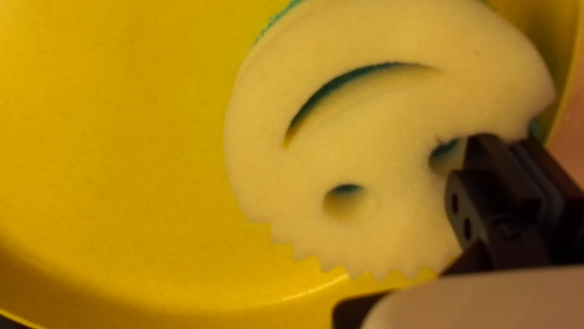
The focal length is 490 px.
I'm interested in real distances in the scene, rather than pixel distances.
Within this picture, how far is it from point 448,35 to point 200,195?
4.56 inches

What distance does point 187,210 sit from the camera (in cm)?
20.6

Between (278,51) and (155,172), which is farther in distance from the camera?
(155,172)

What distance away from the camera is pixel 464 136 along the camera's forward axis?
0.481 ft

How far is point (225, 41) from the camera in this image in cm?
17.2

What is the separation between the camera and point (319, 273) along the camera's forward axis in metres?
0.224

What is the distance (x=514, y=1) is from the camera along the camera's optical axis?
6.51 inches

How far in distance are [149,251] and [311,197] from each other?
9.3cm

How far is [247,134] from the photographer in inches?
5.86

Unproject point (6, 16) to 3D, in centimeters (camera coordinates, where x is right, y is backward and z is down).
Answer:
(-9.4, -16.5, -4.9)

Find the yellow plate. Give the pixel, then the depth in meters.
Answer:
(91, 132), 0.187 meters

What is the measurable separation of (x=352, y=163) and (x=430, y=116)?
27 mm

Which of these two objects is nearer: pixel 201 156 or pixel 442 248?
pixel 442 248

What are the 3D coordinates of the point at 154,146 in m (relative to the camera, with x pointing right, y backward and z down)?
(-0.053, -0.191, -0.007)

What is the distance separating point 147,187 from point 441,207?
114 millimetres

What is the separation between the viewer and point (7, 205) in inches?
7.90

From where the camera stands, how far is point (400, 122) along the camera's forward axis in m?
0.145

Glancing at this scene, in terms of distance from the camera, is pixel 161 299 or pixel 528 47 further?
pixel 161 299

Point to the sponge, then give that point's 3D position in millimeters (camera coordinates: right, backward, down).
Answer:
(364, 137), at (22, -148, -8)
